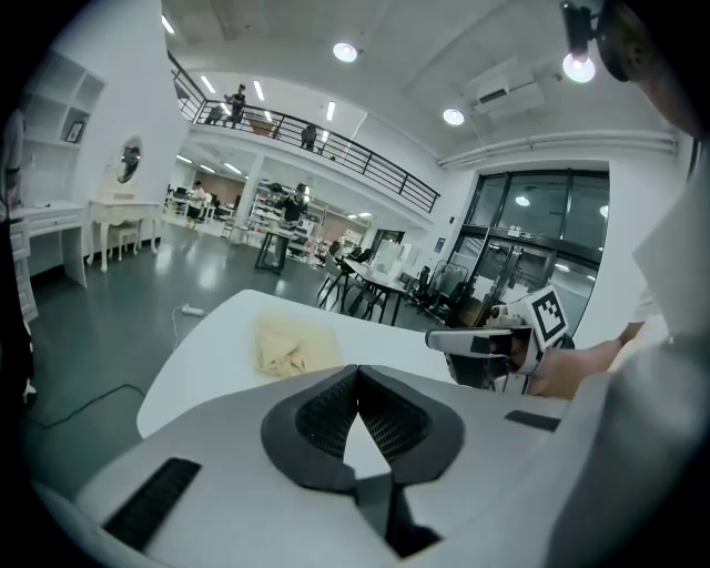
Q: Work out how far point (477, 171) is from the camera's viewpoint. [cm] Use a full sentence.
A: The depth of point (477, 171) is 384.2 cm.
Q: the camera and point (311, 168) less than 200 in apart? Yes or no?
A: yes
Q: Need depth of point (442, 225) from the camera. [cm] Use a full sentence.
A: Point (442, 225) has a depth from the camera of 477.3 cm.
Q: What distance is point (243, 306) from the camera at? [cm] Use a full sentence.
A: In camera coordinates, point (243, 306) has a depth of 51.1 cm.
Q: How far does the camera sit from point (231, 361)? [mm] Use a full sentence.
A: In this image, the depth of point (231, 361) is roughly 309 mm.
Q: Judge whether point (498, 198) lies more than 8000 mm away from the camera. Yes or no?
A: no
